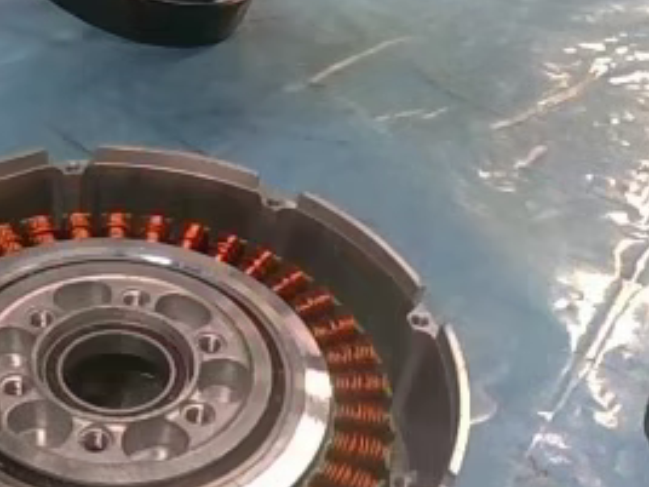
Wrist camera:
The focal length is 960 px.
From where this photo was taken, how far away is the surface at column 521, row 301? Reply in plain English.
The surface at column 521, row 301 is at a depth of 21.5 cm.

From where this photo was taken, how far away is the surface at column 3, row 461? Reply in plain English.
The surface at column 3, row 461 is at a depth of 11.4 cm.

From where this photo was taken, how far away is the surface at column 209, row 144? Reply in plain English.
The surface at column 209, row 144 is at a depth of 24.9 cm.

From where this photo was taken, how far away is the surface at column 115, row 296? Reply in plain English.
The surface at column 115, row 296 is at a depth of 14.3 cm.

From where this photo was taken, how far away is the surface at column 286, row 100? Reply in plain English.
The surface at column 286, row 100 is at a depth of 27.7 cm.

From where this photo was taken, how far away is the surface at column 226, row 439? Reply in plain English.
The surface at column 226, row 439 is at a depth of 12.4 cm.

